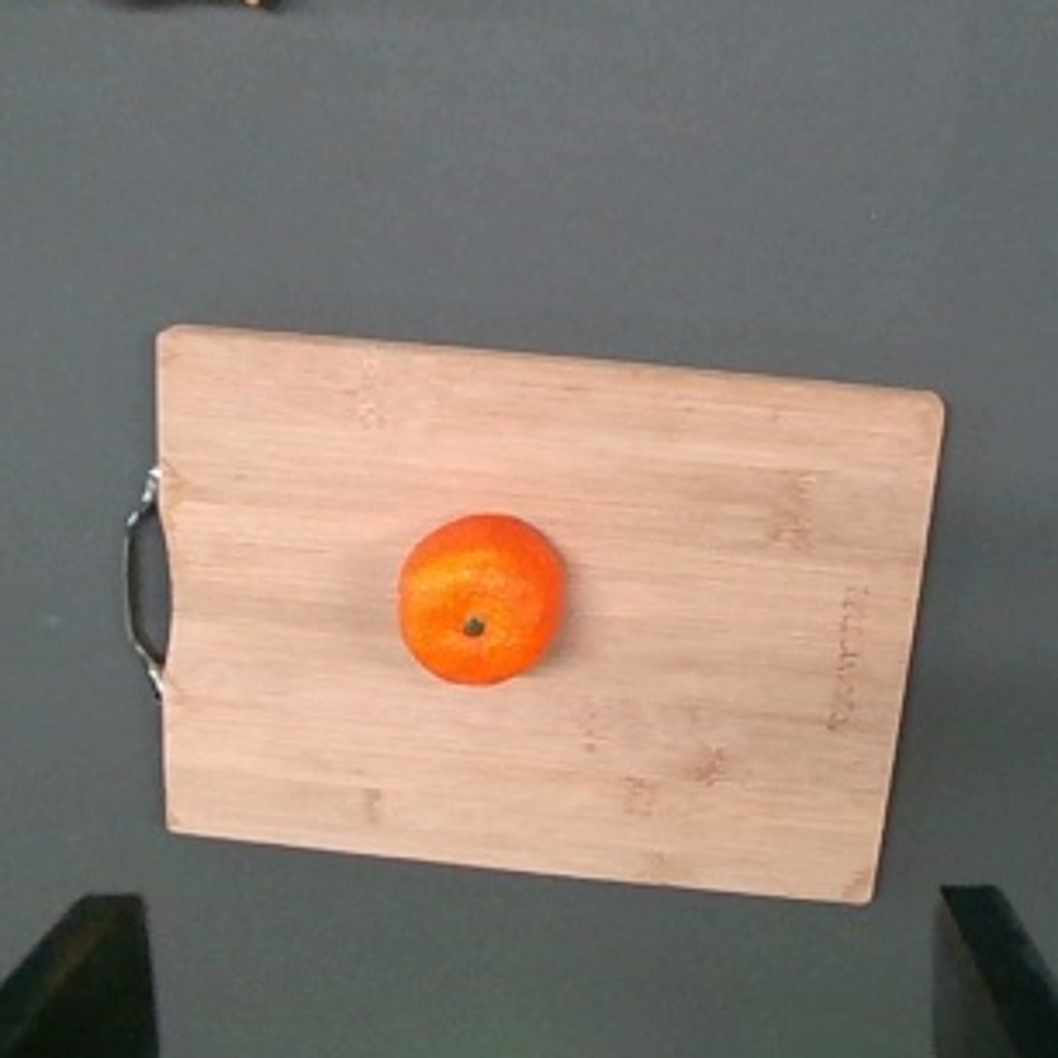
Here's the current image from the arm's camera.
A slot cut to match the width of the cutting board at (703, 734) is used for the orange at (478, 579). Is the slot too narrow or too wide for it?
too wide

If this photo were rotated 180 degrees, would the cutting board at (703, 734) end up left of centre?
yes

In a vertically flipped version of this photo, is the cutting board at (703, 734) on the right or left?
right

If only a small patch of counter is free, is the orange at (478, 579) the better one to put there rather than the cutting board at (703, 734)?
yes

